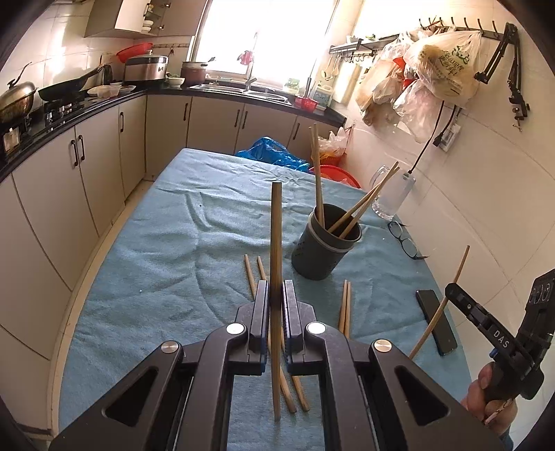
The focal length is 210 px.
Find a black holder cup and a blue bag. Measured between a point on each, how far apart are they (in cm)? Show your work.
Black holder cup: at (318, 251), depth: about 30.1 cm
Blue bag: at (269, 151), depth: about 93.0 cm
Difference across the image: about 40.6 cm
Depth difference = 93.0 - 30.1 = 62.9 cm
Total distance = sqrt(difference across the image^2 + depth difference^2) = sqrt(40.6^2 + 62.9^2) = 74.9 cm
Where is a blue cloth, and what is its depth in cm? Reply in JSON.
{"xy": [170, 279], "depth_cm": 26.4}
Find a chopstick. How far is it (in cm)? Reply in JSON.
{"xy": [455, 279], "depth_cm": 17.6}
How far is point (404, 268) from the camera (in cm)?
43.8
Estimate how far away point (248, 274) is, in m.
0.310
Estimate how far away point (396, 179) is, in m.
0.527
